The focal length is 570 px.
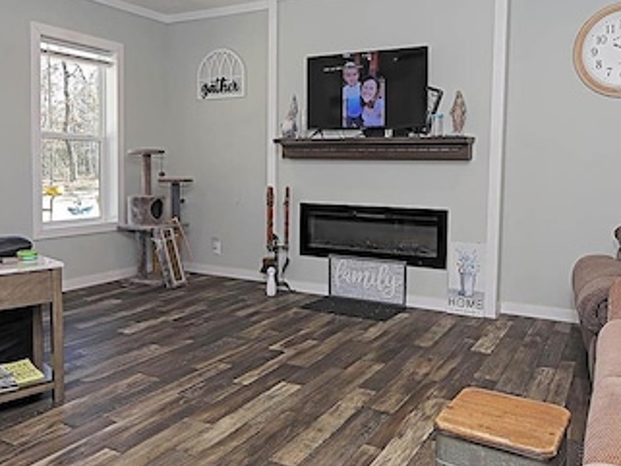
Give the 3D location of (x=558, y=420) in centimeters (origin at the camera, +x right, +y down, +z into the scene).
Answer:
(67, 51, 156)

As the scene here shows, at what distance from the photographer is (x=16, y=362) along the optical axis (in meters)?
2.78

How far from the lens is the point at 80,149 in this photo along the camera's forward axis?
507 cm

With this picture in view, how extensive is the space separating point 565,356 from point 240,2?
398cm

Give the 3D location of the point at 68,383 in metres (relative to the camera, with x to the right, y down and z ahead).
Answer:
(-1.20, 0.74, 2.93)

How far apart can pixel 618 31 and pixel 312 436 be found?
331cm

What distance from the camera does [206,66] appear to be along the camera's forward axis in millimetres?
5483

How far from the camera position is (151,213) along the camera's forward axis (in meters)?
5.26

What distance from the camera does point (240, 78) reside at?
528 centimetres

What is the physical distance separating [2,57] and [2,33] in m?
0.17

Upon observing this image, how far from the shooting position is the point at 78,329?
3.81 metres

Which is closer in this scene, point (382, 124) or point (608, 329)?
point (608, 329)

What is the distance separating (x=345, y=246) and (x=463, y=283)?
103cm

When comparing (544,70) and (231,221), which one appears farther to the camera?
(231,221)

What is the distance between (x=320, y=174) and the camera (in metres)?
4.84

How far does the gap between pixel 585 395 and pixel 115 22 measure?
4734 millimetres

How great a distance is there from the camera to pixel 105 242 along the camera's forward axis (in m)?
5.22

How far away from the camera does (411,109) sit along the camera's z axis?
4.28 meters

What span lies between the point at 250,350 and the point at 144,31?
3521mm

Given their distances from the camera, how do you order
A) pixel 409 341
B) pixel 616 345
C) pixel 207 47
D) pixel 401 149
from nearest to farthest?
1. pixel 616 345
2. pixel 409 341
3. pixel 401 149
4. pixel 207 47

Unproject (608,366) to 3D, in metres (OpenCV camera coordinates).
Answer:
(0.92, 0.41, 1.75)

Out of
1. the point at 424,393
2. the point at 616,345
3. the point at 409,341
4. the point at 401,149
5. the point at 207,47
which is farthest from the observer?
the point at 207,47
